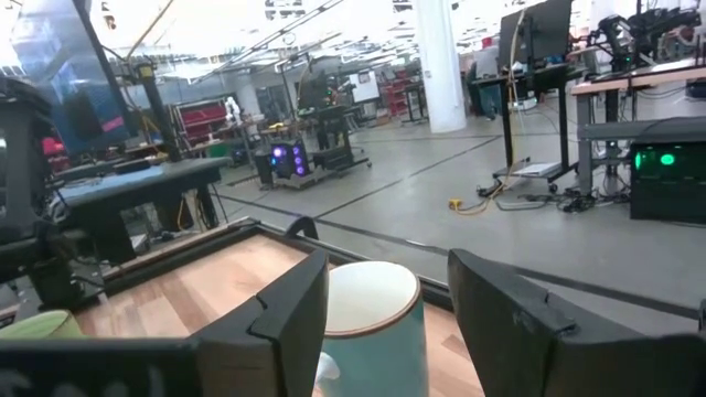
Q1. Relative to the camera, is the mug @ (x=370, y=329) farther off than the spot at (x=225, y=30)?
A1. No

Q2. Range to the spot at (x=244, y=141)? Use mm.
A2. Around 5148 mm

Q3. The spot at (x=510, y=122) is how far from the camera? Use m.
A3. Around 3.195 m

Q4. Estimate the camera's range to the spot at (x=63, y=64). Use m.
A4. Around 0.941 m

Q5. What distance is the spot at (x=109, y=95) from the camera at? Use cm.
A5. Around 84.3 cm

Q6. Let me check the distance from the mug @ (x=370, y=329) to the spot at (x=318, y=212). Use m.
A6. Around 3.435 m

